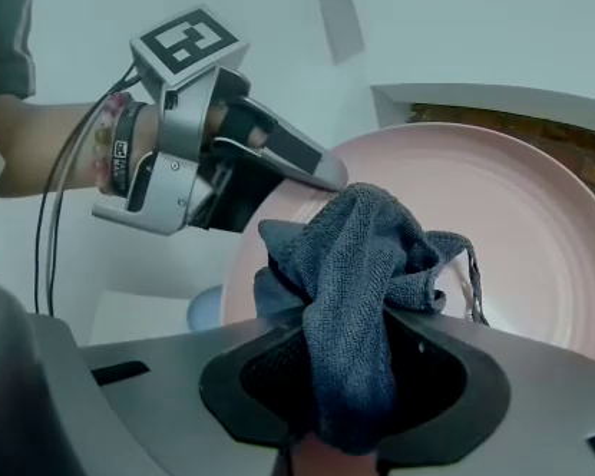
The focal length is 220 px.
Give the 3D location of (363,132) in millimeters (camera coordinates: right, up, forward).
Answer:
(175, 292, 538)

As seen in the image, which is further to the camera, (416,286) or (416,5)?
(416,5)

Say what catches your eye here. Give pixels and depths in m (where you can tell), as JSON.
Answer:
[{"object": "bunched dark blue cloth", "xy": [350, 283], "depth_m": 0.090}, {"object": "pink plate", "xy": [541, 231]}]

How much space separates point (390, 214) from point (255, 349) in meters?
0.081

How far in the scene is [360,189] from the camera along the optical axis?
103 mm

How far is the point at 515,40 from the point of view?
0.144 meters

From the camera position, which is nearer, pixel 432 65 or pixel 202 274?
pixel 432 65

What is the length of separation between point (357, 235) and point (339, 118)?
1.737 ft

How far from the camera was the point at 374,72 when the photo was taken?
1.386 ft

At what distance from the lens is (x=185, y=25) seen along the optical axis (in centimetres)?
10.5

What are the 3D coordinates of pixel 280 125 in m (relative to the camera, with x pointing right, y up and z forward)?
(-0.015, 0.078, 0.143)

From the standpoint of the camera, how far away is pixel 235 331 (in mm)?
83

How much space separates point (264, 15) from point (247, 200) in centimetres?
57.8

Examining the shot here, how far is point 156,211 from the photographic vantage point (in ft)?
0.434

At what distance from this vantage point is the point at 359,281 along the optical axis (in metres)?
0.089

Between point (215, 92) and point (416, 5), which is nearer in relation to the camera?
point (215, 92)

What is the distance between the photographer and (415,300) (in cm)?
8.7

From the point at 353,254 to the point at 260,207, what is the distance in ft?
0.348
